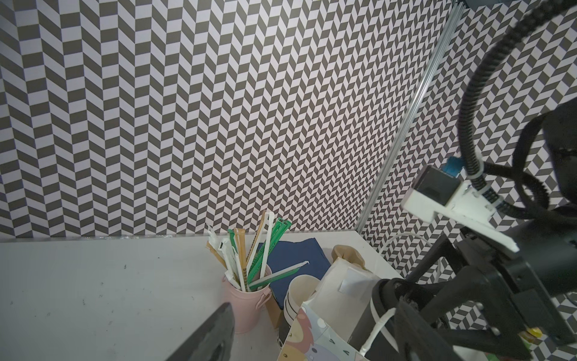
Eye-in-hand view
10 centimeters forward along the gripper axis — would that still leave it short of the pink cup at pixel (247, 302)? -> Yep
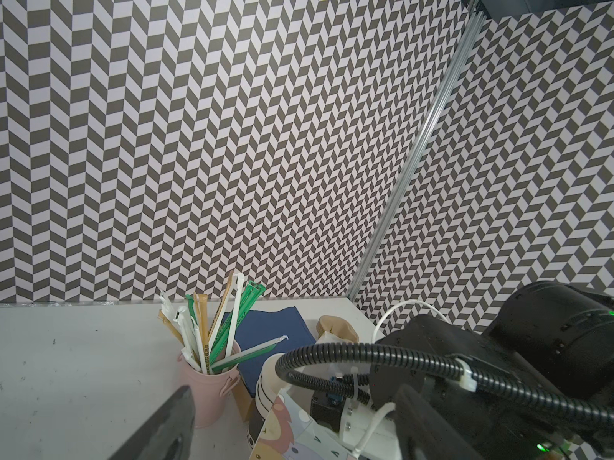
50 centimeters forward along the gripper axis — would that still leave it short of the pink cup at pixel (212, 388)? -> Nope
